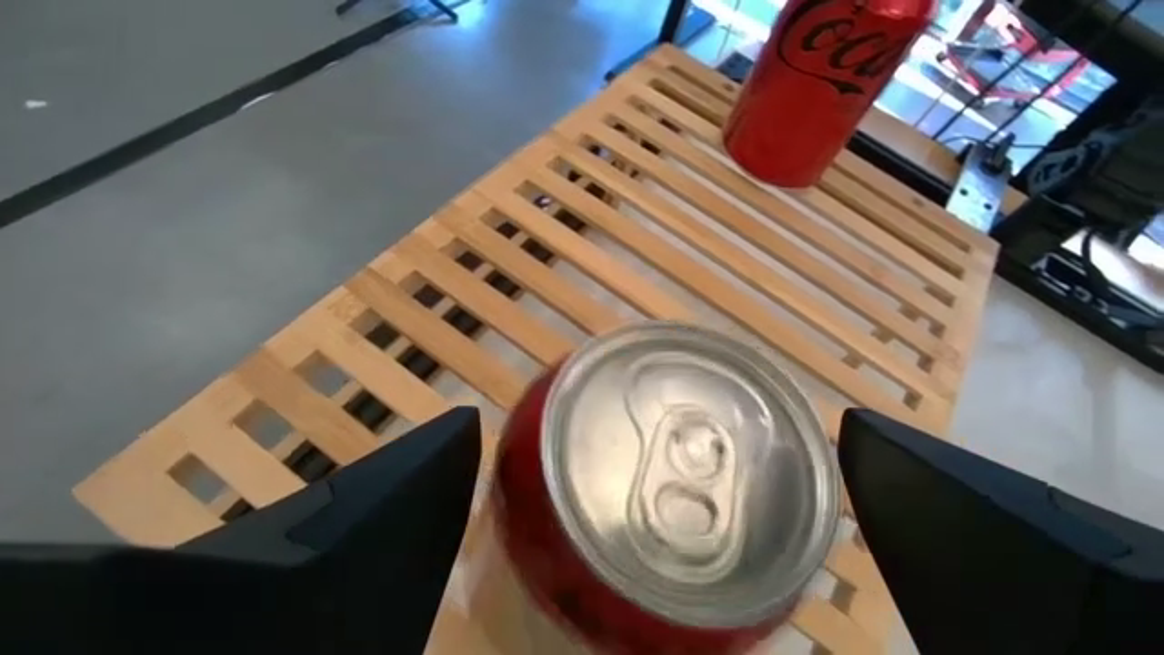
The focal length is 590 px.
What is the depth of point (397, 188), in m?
1.62
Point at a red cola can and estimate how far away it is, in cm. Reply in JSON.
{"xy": [839, 44], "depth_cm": 26.2}
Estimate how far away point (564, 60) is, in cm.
215.3
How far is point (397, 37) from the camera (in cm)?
200.3
